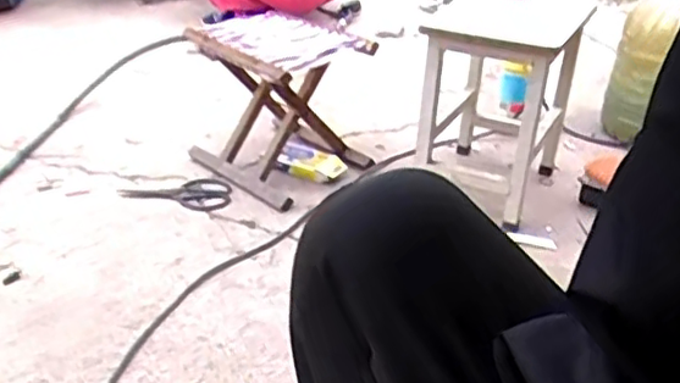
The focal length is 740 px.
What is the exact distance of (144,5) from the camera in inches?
105.70

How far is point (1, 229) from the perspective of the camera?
1.279m

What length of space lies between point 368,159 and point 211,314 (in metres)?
0.587

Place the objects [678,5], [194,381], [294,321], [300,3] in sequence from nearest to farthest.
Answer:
[294,321]
[194,381]
[678,5]
[300,3]

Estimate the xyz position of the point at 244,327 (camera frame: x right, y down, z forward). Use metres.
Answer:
(-0.139, 0.198, 1.067)

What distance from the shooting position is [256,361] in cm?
101.6

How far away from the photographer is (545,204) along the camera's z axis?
4.832ft

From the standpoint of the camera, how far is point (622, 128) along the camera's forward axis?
172.7 cm

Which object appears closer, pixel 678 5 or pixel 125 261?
pixel 125 261

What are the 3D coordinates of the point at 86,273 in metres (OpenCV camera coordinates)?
(-0.408, 0.132, 1.167)

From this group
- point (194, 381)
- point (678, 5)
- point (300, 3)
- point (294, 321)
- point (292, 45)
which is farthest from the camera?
point (300, 3)

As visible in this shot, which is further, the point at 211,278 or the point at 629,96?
the point at 629,96

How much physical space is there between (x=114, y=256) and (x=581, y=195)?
0.875 m

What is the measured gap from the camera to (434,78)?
1.307m

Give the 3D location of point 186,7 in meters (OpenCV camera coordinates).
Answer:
(-0.589, -0.702, 2.820)

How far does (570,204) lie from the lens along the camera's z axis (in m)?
1.475

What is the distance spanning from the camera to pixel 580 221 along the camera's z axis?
1384 millimetres

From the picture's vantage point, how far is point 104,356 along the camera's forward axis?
1016 millimetres

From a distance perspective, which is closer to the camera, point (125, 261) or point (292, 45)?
point (125, 261)

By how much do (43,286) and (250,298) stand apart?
0.331 meters

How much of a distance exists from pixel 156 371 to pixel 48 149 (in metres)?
0.763

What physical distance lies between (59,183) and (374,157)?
25.41 inches

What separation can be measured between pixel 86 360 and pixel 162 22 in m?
1.995
